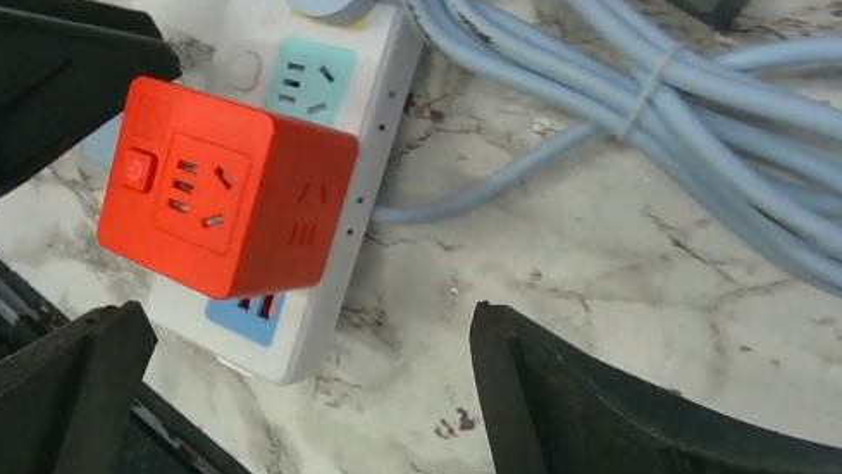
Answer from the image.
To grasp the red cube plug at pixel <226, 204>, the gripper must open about 7.8 centimetres.
